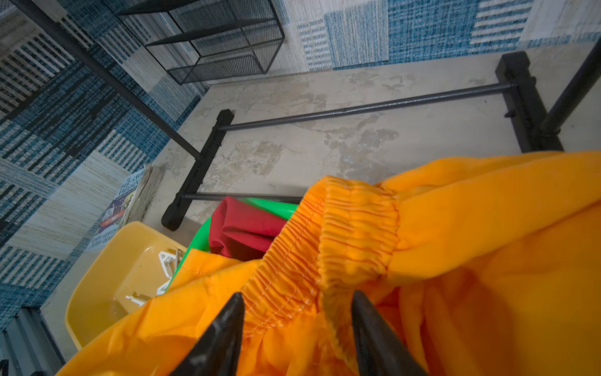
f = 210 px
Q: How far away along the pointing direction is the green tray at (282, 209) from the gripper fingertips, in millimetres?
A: 139 millimetres
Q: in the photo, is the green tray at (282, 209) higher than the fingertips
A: yes
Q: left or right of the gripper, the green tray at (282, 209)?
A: left
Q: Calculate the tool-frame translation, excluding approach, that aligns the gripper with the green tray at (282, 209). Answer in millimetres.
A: left: 18 millimetres / down: 40 millimetres
